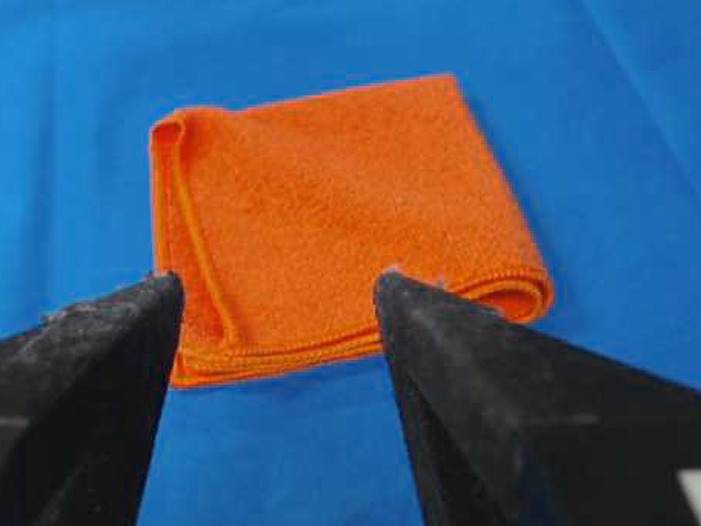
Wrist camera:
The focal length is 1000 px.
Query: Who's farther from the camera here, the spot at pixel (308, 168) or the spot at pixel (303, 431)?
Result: It would be the spot at pixel (308, 168).
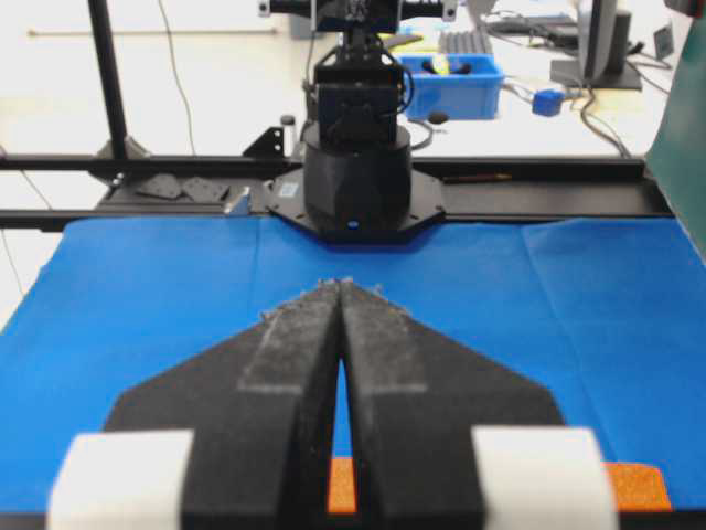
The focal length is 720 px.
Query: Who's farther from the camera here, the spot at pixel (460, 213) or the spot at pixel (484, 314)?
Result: It would be the spot at pixel (460, 213).
